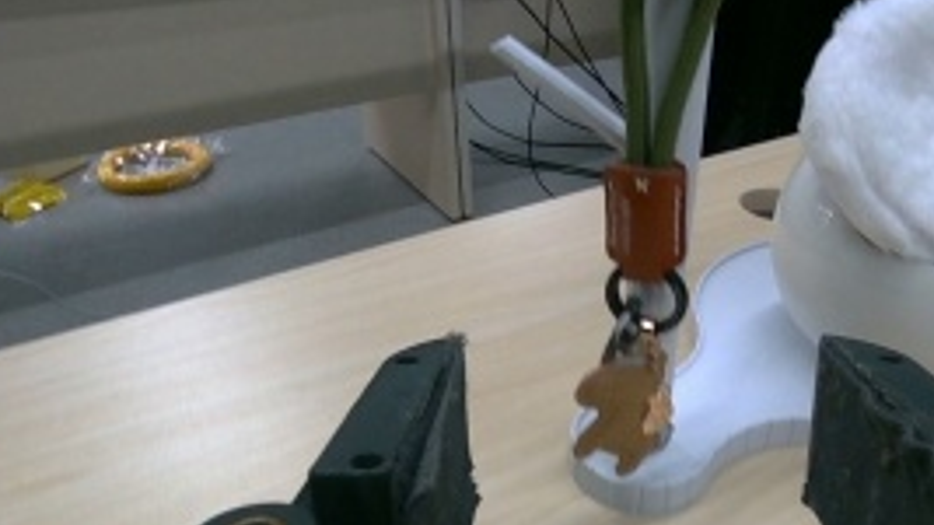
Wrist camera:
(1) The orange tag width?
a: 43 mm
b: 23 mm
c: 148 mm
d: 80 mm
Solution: b
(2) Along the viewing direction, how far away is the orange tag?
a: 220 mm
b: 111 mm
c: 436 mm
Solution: a
